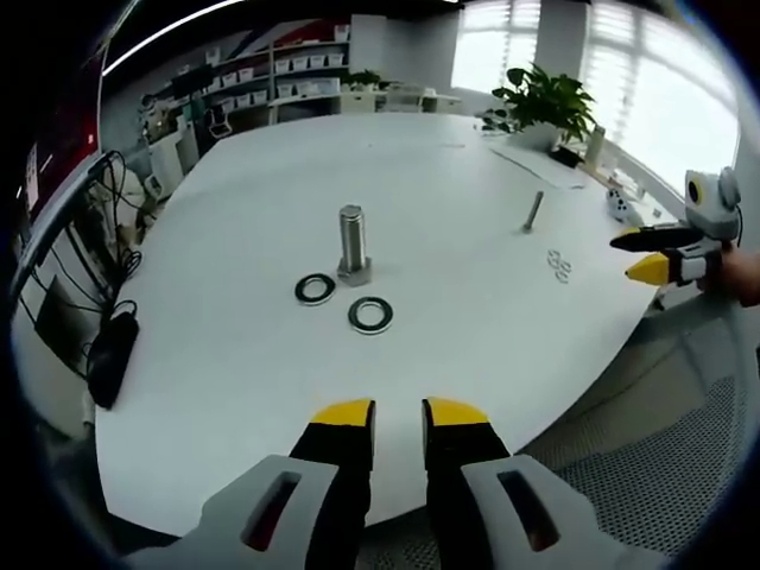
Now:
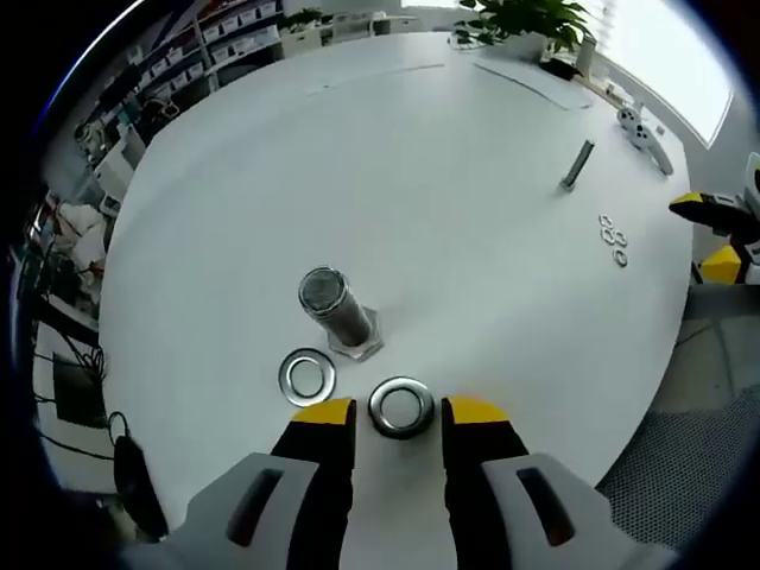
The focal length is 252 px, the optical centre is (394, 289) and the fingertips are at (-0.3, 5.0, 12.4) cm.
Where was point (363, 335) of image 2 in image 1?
[360, 266]
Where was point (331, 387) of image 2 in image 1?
[329, 297]
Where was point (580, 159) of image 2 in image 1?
[534, 207]
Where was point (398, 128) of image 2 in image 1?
[416, 183]
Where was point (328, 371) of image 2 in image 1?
[331, 288]
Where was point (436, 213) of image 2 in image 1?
[423, 229]
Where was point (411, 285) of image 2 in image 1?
[395, 258]
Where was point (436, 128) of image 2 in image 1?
[442, 187]
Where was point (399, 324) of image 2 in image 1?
[383, 274]
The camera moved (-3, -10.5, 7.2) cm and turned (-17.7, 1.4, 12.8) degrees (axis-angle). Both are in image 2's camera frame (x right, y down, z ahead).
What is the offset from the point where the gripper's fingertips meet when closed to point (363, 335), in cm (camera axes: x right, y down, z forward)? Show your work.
In image 1: (360, 266)
Lens distortion: small
With the camera's turn undone = (360, 266) rotated by (17.7, -1.4, -12.8) degrees = (337, 193)
Shift in y = 193 - 335 = -142 px
Pixels from centre = 193 - 289 = -96 px
Depth = (focal length * move down - pixels from centre * move ahead) / shift = (252 * (-10.5) - (-96) * 7.2) / (-142) = (-2646 - (-691.2)) / (-142) = -1954.8 / (-142) = 13.8 cm
Right of the camera = (x - centre x) * depth / focal length = (363 - 394) * 13.8 / 252 = -1.7 cm
Down from the camera = (y - centre y) * depth / focal length = (335 - 289) * 13.8 / 252 = 2.5 cm
Offset = (right, down, depth) - fingertips = (-1.7, 2.5, 13.8) - (-0.3, 5.0, 12.4) = (-1.4, -2.5, 1.4) cm
Between the fingers? no
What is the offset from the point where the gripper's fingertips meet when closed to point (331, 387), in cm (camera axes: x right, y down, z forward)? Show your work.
In image 1: (329, 297)
Lens distortion: small
With the camera's turn undone = (329, 297) rotated by (17.7, -1.4, -12.8) degrees = (315, 234)
Shift in y = 234 - 387 = -153 px
Pixels from centre = 234 - 289 = -55 px
Depth = (focal length * move down - pixels from centre * move ahead) / shift = (252 * (-10.5) - (-55) * 7.2) / (-153) = (-2646 - (-396)) / (-153) = -2250 / (-153) = 14.7 cm
Right of the camera ≈ -3.9 cm
Down from the camera ≈ 6.2 cm
Offset = (right, down, depth) - fingertips = (-3.9, 6.2, 14.7) - (-0.3, 5.0, 12.4) = (-3.6, 1.2, 2.3) cm
Between the fingers? no
